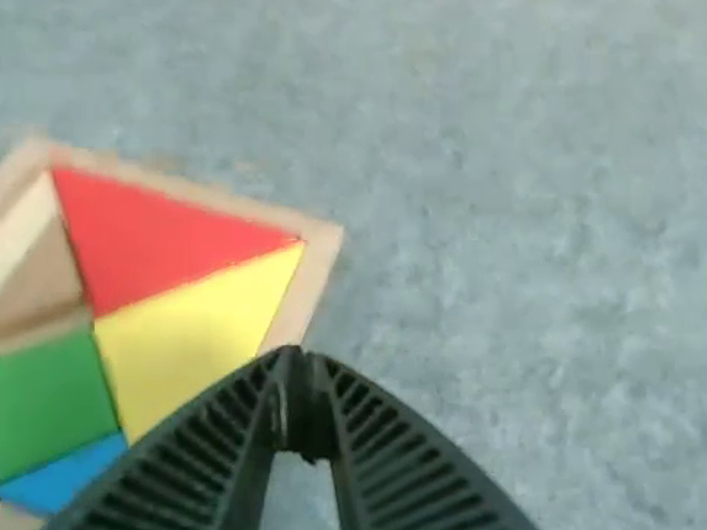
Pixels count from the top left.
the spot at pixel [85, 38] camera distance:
0.26 m
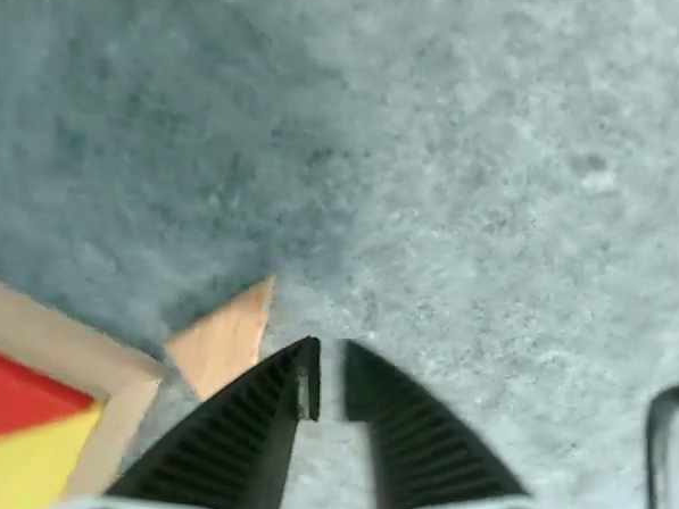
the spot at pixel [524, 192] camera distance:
0.14 m
